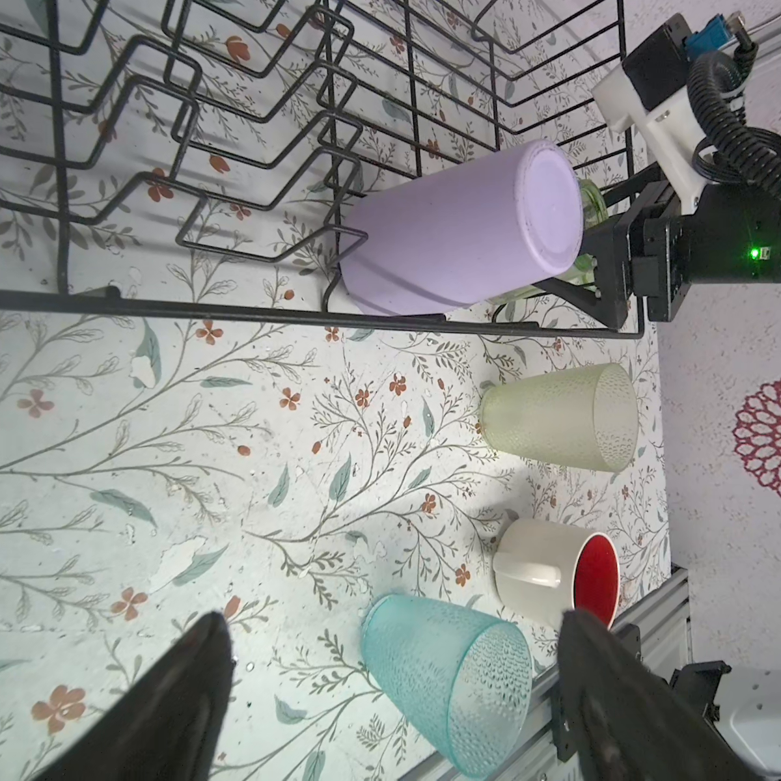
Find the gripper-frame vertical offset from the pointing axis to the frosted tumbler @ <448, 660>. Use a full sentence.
Relative to where the jaws point in the wrist view, the frosted tumbler @ <448, 660> is 14.8cm down.

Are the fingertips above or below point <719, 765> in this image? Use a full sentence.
The fingertips appear above point <719, 765> in the image.

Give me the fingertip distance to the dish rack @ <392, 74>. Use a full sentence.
The dish rack @ <392, 74> sits 39.7cm from the gripper's fingertips.

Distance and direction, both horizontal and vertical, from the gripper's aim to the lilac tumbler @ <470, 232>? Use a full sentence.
Lining the jaws up with the lilac tumbler @ <470, 232> requires a translation of 3.7cm to the right and 5.5cm up.

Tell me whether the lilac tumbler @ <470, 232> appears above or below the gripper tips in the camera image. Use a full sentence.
The lilac tumbler @ <470, 232> appears above the gripper tips in the camera image.

